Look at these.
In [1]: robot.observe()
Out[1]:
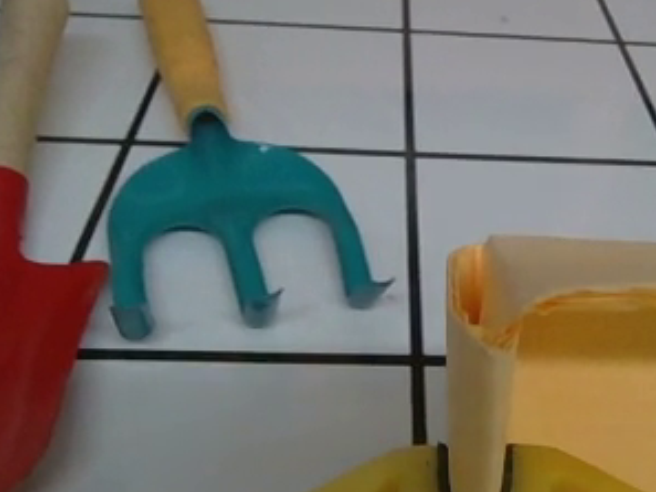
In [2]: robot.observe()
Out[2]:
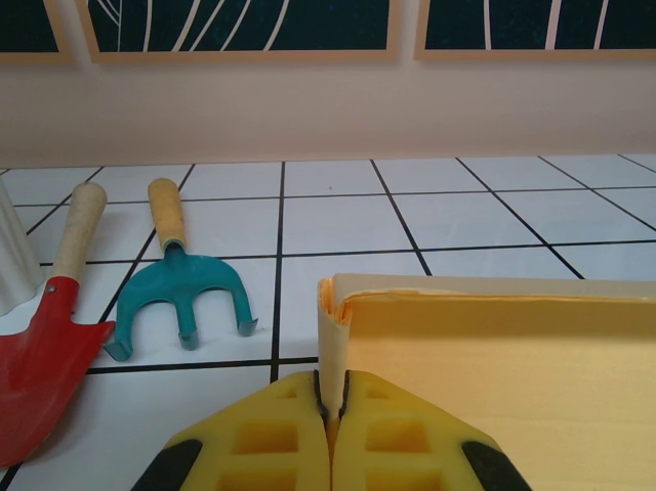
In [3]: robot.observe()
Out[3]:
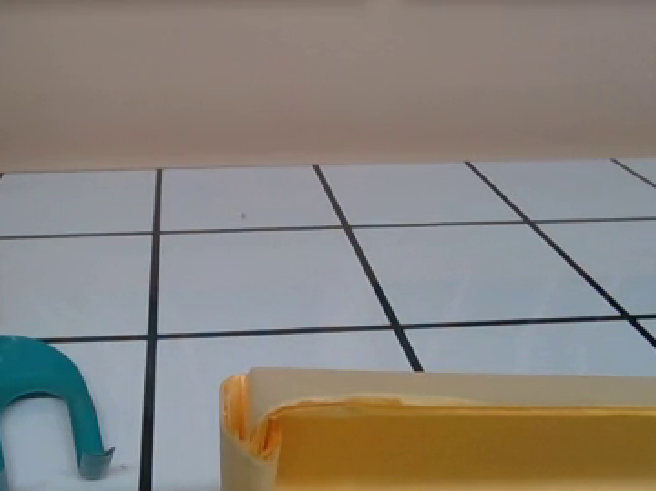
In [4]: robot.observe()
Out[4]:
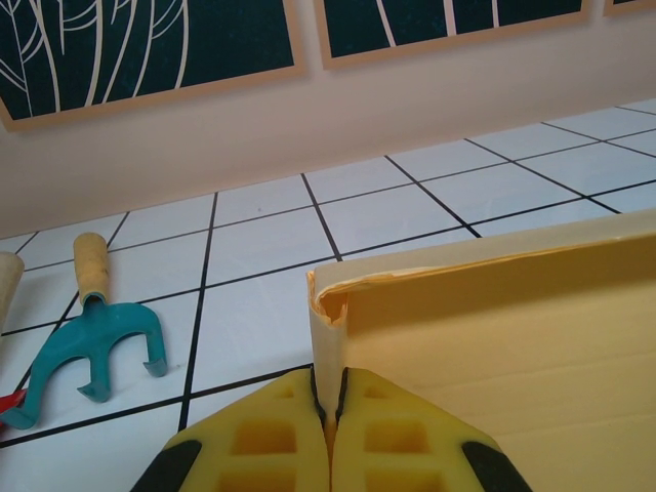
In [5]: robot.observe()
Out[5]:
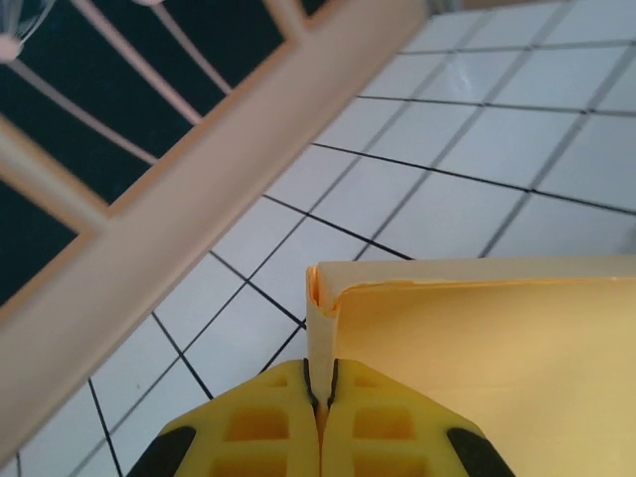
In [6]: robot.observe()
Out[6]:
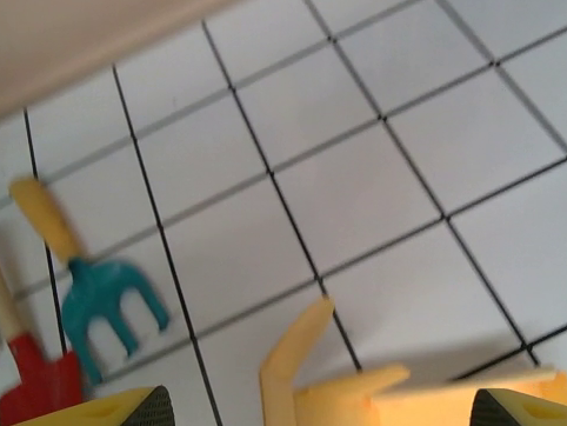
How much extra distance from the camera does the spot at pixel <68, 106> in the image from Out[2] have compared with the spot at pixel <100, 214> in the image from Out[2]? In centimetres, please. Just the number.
16.4
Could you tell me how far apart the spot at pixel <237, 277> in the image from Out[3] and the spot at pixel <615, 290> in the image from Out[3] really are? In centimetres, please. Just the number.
17.0
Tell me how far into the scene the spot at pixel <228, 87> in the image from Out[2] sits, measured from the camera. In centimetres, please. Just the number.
45.0
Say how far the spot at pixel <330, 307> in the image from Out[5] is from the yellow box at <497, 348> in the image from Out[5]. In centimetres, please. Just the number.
6.4
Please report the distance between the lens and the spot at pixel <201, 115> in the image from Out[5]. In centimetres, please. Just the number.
47.5
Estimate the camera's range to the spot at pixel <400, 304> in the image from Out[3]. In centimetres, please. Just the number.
31.7
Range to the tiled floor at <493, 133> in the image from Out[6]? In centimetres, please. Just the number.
34.1
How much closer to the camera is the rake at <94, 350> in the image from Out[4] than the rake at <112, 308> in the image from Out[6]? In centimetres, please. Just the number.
11.8
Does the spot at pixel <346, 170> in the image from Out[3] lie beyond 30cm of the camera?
Yep.
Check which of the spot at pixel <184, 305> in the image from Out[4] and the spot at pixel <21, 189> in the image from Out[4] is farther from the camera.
spot at pixel <21, 189> in the image from Out[4]
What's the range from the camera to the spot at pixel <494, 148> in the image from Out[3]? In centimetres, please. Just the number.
53.0
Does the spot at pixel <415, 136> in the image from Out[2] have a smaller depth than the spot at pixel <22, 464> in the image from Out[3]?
Nope.
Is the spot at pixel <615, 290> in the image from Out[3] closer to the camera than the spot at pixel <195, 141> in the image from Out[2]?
Yep.
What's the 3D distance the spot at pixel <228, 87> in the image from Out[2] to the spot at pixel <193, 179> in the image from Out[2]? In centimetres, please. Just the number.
11.8
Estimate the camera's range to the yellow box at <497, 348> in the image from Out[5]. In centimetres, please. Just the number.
11.1
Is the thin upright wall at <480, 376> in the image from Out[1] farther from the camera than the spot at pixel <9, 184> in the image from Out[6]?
Nope.
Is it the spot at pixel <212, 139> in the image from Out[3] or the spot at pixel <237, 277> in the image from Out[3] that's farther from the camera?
spot at pixel <212, 139> in the image from Out[3]
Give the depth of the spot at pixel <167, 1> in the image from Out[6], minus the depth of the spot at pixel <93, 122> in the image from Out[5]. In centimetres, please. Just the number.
7.6
